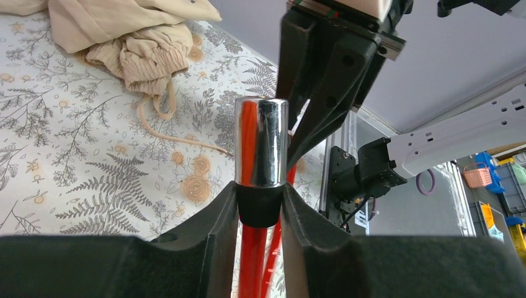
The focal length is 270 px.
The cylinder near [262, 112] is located 5.4 centimetres from the end effector's fingertips.
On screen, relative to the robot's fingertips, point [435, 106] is higher.
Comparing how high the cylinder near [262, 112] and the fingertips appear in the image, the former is higher.
